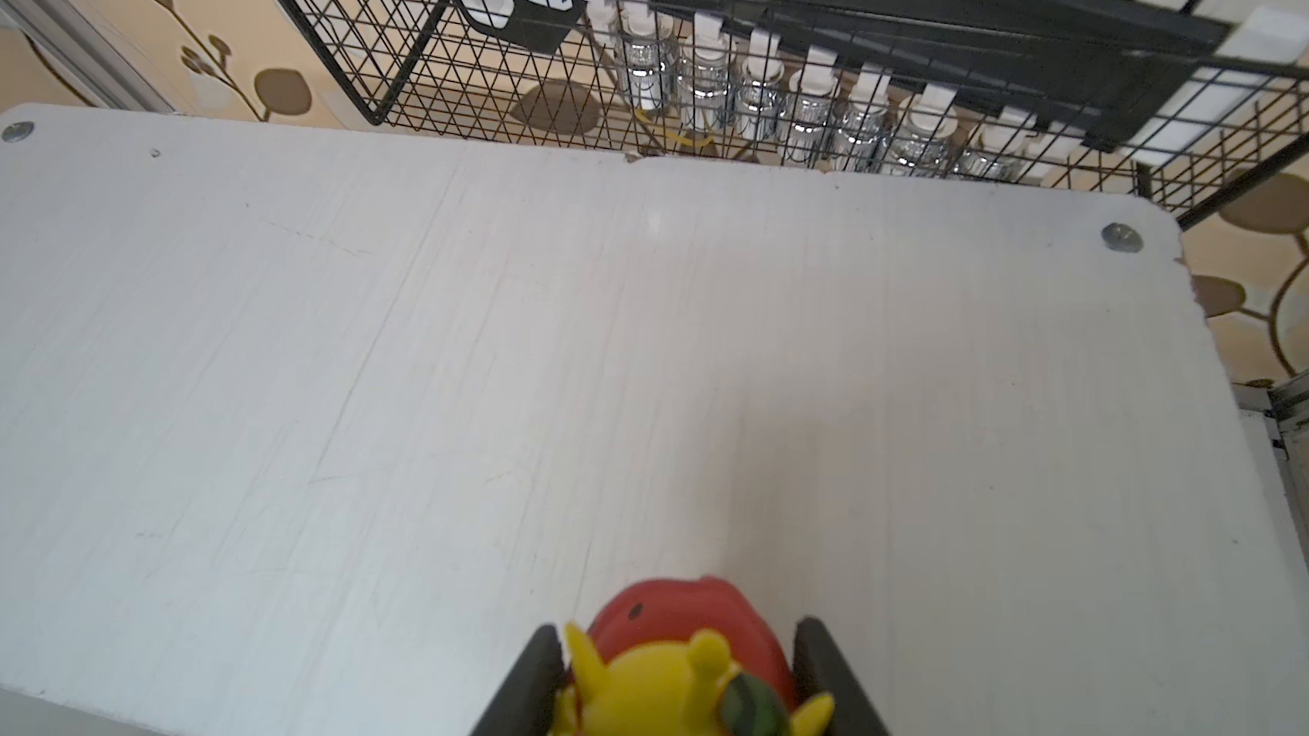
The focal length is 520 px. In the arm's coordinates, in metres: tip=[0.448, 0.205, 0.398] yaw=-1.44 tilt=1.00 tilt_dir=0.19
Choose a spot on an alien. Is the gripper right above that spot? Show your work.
Alien: pixel (675, 716)
Where the gripper would land: (668, 658)
Error right in the picture ~ 0.003 m
Error up in the picture ~ -0.007 m
Picture right, in the arm's axes = (cos(yaw), sin(yaw)) = (cos(-1.44), sin(-1.44)) = (0.130, -0.991)
Picture up, in the arm's axes = (-sin(yaw), cos(yaw)) = (0.991, 0.130)
Move = error right * picture right + error up * picture up = 0.003 * (0.130, -0.991) + (-0.007) * (0.991, 0.130) = (-0.007, -0.004) m
Goal = tip + move = (0.448, 0.205) + (-0.007, -0.004) = (0.441, 0.201) m
Distance to move = sqrt((-0.007)**2 + (-0.004)**2) = 0.008 m
Lined up (within 0.02 m)? 0.008 < 0.02, so yes
